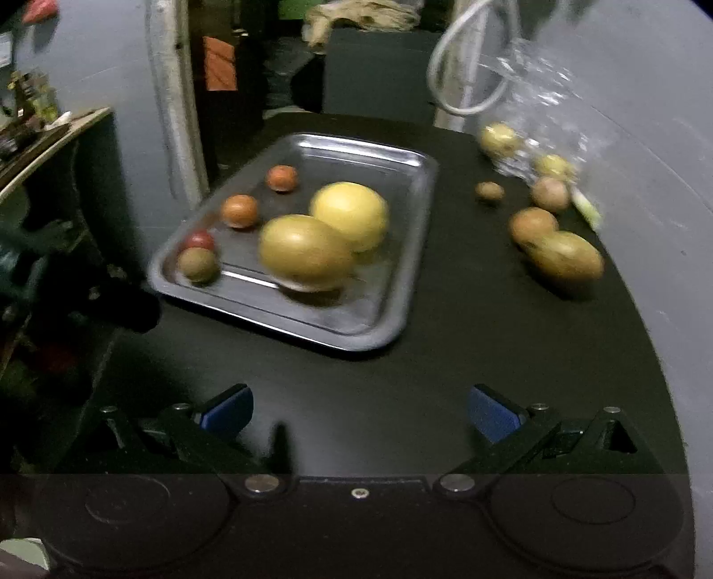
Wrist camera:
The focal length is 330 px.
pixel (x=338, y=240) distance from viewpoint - 216mm.
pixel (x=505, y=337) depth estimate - 232mm.
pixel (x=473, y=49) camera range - 559mm.
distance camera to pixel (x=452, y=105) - 686mm.
